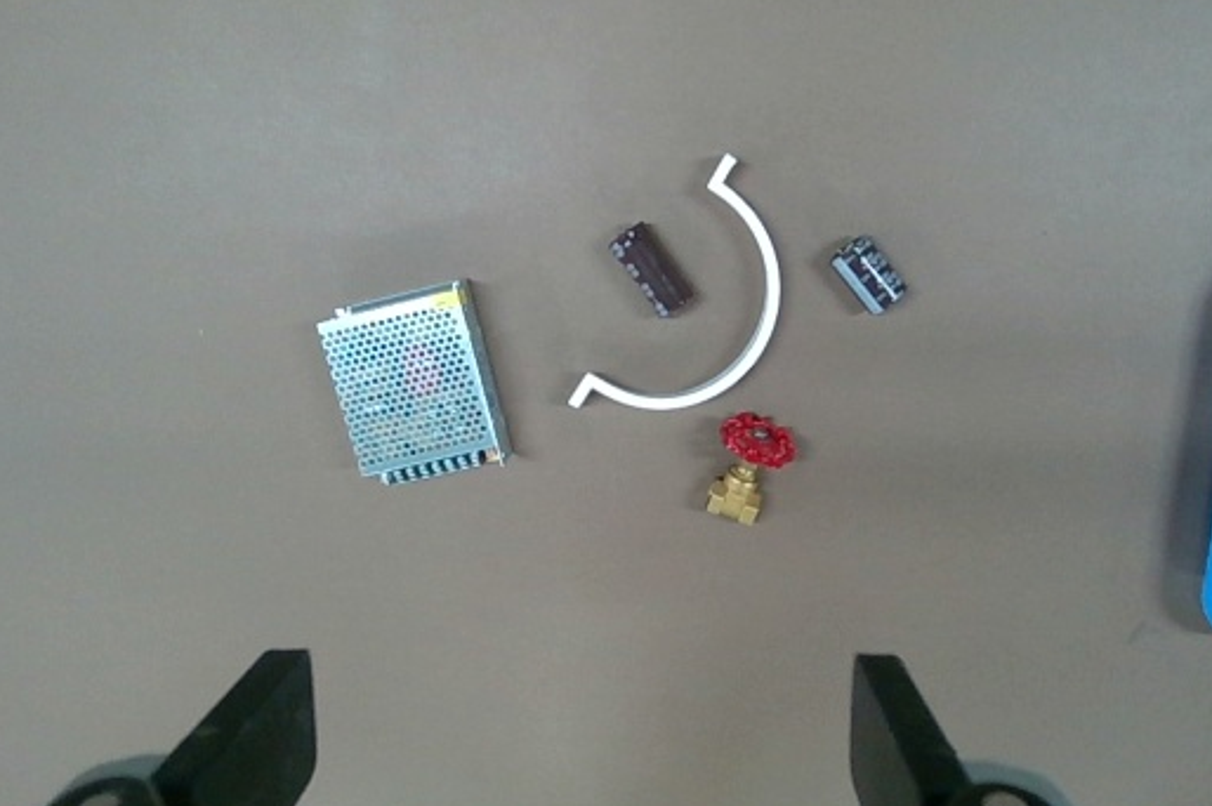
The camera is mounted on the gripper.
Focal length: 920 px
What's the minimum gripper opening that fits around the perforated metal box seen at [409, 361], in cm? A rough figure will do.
11 centimetres
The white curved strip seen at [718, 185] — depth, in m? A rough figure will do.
0.60 metres
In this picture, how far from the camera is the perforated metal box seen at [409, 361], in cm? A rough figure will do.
61 centimetres
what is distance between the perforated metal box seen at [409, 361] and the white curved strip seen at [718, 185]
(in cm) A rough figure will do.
24 centimetres
